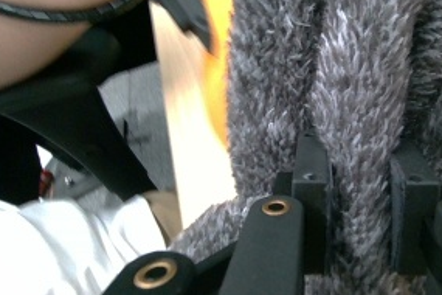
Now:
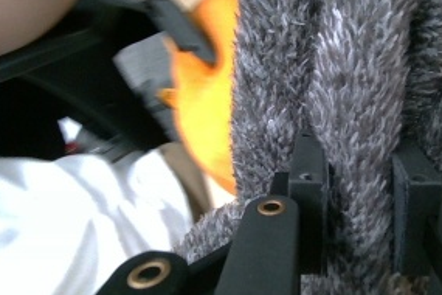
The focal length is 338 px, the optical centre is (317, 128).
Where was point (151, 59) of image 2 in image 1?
[138, 89]
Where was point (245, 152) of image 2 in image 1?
moved
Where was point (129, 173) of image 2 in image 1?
[103, 227]
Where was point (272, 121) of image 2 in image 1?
moved
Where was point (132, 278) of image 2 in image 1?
on the gripper
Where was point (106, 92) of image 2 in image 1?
[88, 135]
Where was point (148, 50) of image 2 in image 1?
[136, 80]
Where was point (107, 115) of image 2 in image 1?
[86, 158]
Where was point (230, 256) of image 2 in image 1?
on the gripper
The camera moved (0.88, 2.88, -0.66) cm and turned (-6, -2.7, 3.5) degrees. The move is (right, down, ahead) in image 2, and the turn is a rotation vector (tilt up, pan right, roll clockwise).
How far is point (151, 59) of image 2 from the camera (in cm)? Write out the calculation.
Match in image 1: (138, 89)
Lens distortion: small
Without the rotation = (138, 89) rotated by (6, 2.7, -3.5) degrees = (152, 64)
Shift in y = 64 − 59 = 5 px, too small to triangulate
Depth by eye ≈ 157.7 cm
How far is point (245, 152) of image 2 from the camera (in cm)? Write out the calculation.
Match in image 1: it moved, so can't triangulate
Depth by eye ≈ 9.3 cm
